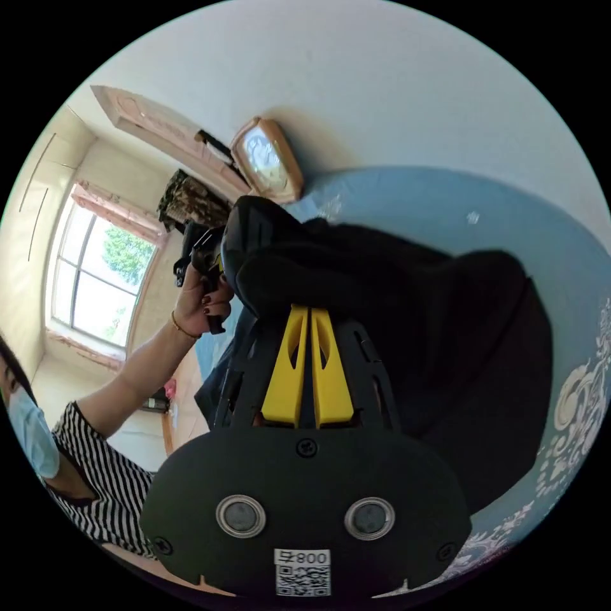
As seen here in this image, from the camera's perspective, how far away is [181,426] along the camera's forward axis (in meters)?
1.929

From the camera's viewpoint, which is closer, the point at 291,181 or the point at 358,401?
the point at 358,401

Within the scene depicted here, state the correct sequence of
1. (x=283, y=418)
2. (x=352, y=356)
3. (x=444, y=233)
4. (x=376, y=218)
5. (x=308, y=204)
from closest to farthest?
(x=283, y=418) → (x=352, y=356) → (x=444, y=233) → (x=376, y=218) → (x=308, y=204)

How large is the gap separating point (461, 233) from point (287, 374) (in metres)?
0.352

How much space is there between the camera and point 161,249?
1990 mm

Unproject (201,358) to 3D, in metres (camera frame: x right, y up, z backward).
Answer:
(-0.440, -0.193, -0.641)

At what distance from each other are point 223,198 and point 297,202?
63.78 inches

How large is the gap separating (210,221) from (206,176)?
0.465 meters

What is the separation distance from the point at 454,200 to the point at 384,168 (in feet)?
0.744

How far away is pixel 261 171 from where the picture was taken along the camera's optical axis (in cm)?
61.3

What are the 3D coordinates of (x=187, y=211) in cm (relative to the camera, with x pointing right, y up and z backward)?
(-122.2, 99.7, -139.0)

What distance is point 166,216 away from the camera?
140.2 cm

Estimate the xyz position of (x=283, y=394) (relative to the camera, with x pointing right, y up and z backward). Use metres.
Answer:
(-0.010, -0.032, -0.065)

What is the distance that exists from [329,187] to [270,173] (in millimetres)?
294

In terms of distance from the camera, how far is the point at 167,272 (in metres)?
2.167

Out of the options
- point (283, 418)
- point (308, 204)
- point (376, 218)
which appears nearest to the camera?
point (283, 418)

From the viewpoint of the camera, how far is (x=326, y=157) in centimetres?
46.9

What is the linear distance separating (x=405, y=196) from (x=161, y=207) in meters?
2.242

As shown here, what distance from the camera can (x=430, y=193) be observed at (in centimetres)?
27.1

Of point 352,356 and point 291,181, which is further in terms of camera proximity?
point 291,181

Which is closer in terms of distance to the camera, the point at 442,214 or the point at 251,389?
the point at 251,389

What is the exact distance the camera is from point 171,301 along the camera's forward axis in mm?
2366

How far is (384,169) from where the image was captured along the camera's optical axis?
0.364m
